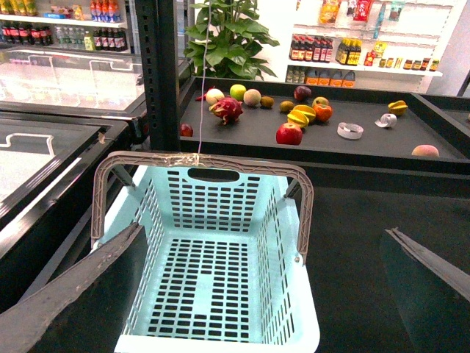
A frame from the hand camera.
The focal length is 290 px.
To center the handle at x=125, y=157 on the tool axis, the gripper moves 0.151 m to the left and 0.097 m down.
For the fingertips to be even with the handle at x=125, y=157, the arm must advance 0.263 m.
